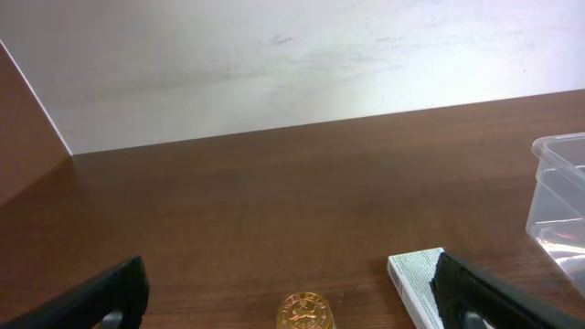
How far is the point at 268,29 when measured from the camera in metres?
0.529

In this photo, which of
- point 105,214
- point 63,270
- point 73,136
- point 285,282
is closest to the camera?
point 285,282

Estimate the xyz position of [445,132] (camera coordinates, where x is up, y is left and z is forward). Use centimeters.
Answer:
(5.5, -25.7, 50.2)

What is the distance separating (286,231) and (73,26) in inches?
21.42

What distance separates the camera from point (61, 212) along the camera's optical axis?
465mm

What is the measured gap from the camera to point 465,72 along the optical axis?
55.9 cm

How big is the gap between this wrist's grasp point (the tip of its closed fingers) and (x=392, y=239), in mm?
252

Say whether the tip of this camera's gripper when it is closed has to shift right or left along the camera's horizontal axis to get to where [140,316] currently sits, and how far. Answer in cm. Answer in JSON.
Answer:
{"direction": "left", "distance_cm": 4.7}

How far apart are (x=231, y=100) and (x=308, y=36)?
0.193 m

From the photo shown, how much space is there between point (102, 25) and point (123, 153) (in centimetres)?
25.0

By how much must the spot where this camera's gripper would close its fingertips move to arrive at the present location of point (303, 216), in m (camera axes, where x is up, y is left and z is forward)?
(-0.030, -0.012, 0.280)

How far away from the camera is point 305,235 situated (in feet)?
1.132

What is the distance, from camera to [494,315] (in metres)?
0.068

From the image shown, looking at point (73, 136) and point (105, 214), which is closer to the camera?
point (105, 214)

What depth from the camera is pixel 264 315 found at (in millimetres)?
265

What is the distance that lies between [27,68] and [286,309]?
69.6 cm

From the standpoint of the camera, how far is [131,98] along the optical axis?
60.0 cm

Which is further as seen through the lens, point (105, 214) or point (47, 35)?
point (47, 35)

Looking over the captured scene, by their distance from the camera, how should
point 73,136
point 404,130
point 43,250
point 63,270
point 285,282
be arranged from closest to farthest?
point 285,282 → point 63,270 → point 43,250 → point 404,130 → point 73,136

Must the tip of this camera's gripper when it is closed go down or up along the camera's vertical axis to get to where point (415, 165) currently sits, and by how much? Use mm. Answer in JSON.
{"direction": "up", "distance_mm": 33}

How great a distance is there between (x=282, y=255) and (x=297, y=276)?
0.034 meters

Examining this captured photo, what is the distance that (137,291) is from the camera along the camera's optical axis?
89 mm

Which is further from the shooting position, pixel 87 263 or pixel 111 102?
pixel 111 102

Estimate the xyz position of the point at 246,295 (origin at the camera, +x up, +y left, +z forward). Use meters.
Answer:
(-0.126, 0.046, 0.286)

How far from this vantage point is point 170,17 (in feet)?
1.716

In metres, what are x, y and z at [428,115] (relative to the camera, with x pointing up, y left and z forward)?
(0.096, -0.260, 0.572)

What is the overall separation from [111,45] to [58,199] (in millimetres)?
294
